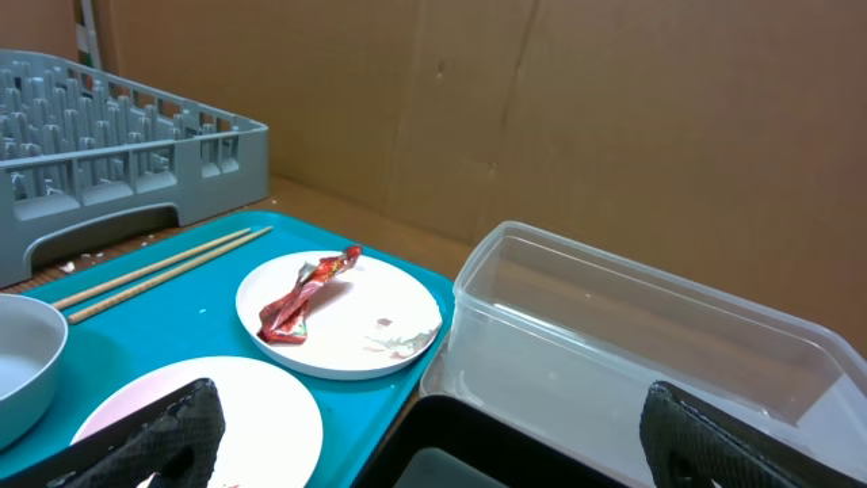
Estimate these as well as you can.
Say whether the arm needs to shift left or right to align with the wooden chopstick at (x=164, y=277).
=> left
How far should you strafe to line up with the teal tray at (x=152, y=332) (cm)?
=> 22.4 to the left
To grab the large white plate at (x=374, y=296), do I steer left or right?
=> left
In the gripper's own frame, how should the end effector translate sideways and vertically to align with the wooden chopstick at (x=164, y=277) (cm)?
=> 25.1 to the left, 12.9 down
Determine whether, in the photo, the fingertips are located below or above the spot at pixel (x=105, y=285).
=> below
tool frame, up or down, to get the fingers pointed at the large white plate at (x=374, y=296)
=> down
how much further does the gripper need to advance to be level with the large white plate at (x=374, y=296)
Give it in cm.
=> 32.1
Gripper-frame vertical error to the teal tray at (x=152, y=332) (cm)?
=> 14.0 down
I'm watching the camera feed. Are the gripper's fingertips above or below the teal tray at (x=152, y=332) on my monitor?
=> below
